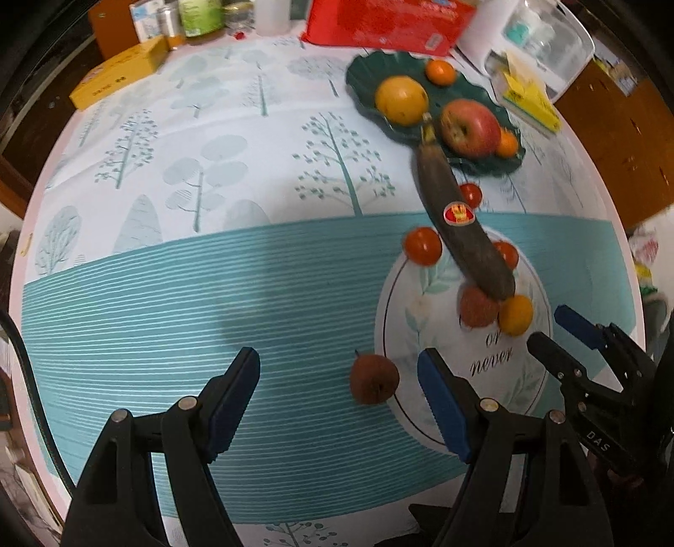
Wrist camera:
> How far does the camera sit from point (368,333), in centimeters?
17.5 centimeters
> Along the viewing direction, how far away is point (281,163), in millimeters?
200 millimeters
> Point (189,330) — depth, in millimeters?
158 millimeters
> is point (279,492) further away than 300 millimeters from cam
No
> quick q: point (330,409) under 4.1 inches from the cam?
No
